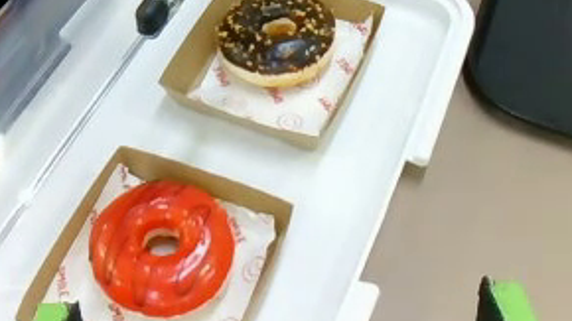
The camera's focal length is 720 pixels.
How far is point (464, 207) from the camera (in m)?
0.48
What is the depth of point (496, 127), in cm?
52.0
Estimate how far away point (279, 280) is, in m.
0.45
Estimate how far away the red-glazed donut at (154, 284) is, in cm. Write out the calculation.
Real span ≈ 8.9 cm
Edges: (91, 249), (233, 249)
Span in the image = 233 − 91 = 142 px
Depth = focal length × real span / span in the image = 720 × 8.9 / 142 = 45.1 cm
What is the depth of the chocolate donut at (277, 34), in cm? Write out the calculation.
Real span ≈ 9.0 cm
Edges: (217, 37), (334, 37)
Span in the image = 334 − 217 = 117 px
Depth = focal length × real span / span in the image = 720 × 9.0 / 117 = 55.4 cm
